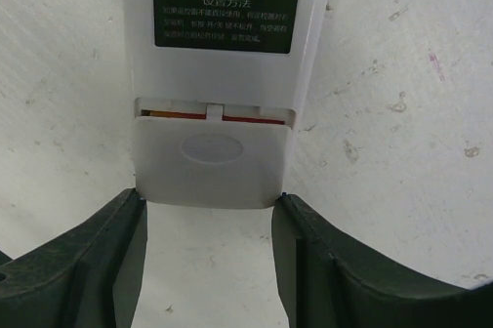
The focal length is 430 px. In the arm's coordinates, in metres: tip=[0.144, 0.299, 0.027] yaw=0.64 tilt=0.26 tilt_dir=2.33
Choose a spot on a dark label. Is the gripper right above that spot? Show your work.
Dark label: pixel (233, 19)
Spot straight below the gripper: (208, 196)
Gap right in the image ~ 0.008 m
Gap up in the image ~ 0.064 m
Image right, in the arm's axes = (cos(yaw), sin(yaw)) = (cos(0.64), sin(0.64)) = (0.802, 0.597)
Image up, in the arm's axes = (-sin(yaw), cos(yaw)) = (-0.597, 0.802)
Move = gap right * image right + gap up * image up = 0.008 * (0.802, 0.597) + 0.064 * (-0.597, 0.802) = (-0.032, 0.056) m
New position = tip + move = (0.144, 0.299) + (-0.032, 0.056) = (0.112, 0.355) m
Distance to move = sqrt((-0.032)**2 + 0.056**2) = 0.064 m
Lined up (within 0.02 m)? 0.064 >= 0.02, so no
